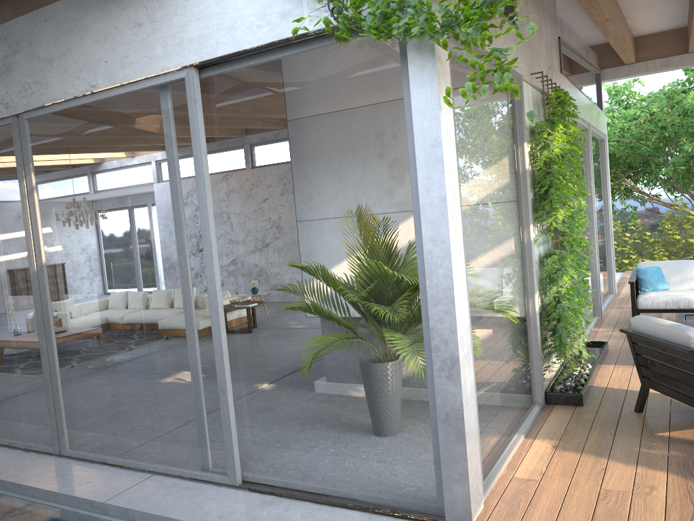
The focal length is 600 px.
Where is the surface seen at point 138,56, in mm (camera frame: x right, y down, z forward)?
(-1380, -1348, 3979)

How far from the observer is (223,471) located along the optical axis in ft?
13.2

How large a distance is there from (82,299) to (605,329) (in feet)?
19.9

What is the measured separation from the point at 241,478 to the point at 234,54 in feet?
8.90

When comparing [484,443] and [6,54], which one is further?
[6,54]

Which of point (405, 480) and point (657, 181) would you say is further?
point (657, 181)

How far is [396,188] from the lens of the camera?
329 cm

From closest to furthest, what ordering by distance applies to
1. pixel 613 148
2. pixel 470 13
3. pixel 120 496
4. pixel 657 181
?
pixel 470 13, pixel 120 496, pixel 613 148, pixel 657 181

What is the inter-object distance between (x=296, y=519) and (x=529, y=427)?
1920 mm

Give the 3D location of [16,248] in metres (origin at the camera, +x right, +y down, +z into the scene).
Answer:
(-2.68, -0.10, 4.87)

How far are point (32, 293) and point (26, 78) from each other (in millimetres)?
1669

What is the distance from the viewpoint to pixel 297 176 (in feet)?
11.8

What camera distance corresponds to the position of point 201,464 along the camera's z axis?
411 centimetres

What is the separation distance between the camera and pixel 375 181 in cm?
334

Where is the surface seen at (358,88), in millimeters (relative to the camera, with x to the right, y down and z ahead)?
(62, -954, 3337)

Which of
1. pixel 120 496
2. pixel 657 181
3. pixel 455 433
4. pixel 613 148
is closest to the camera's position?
pixel 455 433

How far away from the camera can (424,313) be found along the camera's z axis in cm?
327

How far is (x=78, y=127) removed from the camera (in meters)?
4.36

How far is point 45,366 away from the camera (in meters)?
4.83

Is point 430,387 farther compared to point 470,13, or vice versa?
point 430,387

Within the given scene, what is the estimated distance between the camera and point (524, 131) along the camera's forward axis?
475cm

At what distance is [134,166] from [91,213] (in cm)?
56

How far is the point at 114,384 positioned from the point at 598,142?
803cm
